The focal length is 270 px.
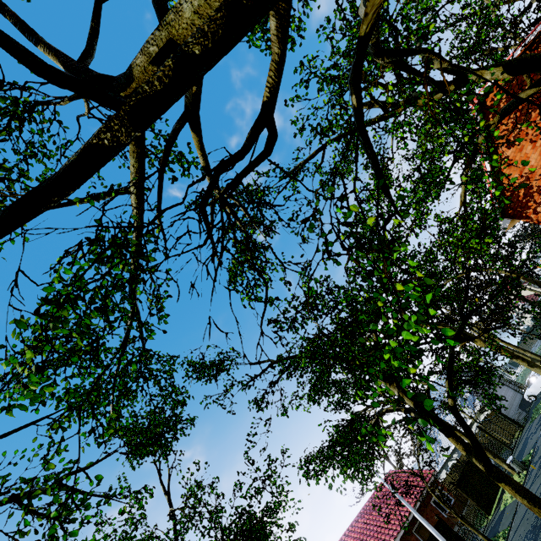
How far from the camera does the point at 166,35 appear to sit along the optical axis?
3.38 m

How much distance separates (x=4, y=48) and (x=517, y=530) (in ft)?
85.2

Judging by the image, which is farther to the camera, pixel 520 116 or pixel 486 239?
pixel 520 116

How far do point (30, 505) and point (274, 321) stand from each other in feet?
19.2

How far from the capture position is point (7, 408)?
570 centimetres

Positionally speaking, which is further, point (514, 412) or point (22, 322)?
point (514, 412)

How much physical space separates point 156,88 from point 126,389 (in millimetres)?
10768

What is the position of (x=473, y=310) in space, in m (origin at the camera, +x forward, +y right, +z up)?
(9.64, 7.25, -1.43)

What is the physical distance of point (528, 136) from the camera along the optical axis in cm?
1226

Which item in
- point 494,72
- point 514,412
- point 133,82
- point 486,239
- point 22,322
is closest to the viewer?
point 22,322

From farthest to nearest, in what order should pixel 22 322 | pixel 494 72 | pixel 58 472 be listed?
pixel 58 472 → pixel 494 72 → pixel 22 322

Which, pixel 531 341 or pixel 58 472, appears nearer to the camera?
pixel 58 472

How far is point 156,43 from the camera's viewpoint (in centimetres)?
351

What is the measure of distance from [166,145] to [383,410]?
14.9m

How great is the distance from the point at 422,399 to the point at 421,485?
3268 centimetres

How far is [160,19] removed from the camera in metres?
3.58

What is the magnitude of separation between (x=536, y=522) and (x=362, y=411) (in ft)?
47.8

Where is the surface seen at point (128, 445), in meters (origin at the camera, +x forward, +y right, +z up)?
(11.66, -6.10, -7.56)

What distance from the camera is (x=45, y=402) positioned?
6.29 metres

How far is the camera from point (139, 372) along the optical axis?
9461 mm

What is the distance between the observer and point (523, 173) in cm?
1272

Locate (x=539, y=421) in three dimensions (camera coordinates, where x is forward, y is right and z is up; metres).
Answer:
(22.77, 22.66, -12.70)

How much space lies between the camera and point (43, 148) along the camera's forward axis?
609 centimetres
